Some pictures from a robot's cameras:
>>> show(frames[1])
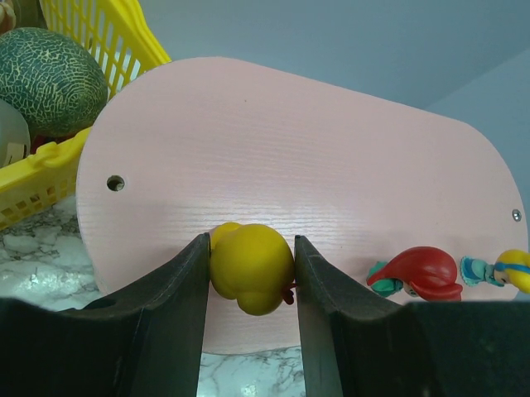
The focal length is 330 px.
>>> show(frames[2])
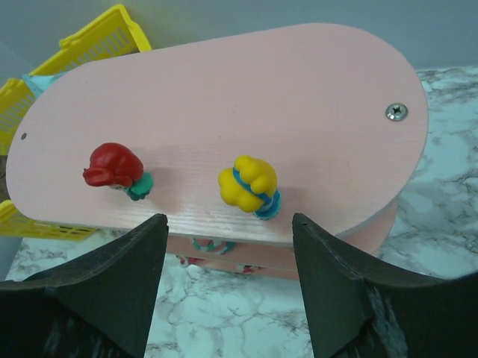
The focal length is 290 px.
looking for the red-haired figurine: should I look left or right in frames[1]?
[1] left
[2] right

2

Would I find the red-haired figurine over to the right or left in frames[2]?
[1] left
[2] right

1

